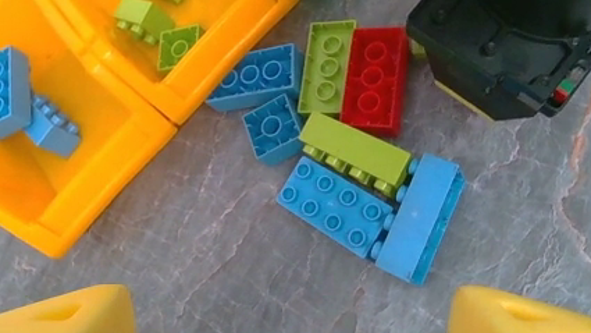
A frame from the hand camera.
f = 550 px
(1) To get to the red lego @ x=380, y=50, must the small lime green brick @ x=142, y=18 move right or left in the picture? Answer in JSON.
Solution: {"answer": "right"}
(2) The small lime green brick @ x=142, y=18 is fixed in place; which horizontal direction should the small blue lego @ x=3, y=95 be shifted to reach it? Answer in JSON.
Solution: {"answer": "right"}
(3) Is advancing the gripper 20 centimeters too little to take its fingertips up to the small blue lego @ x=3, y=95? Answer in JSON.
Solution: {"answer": true}
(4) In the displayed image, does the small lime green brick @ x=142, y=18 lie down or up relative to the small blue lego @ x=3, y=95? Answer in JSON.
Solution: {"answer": "up"}
